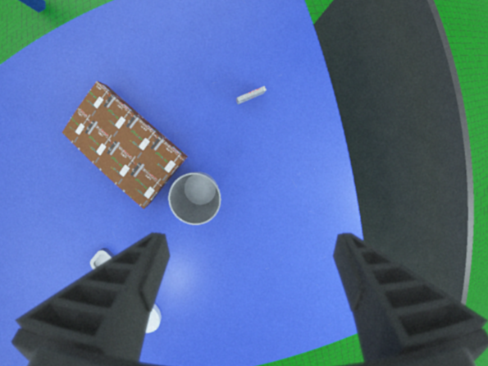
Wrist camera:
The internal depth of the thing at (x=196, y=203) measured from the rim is 86 mm.
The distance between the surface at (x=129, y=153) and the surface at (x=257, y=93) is 238 mm.
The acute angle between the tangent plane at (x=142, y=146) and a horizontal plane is 0°.
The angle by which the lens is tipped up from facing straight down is 10°.
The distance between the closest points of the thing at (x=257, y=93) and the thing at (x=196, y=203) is 130 mm.
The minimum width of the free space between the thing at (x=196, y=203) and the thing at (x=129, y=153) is 19 mm.
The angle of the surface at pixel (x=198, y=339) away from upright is 90°.
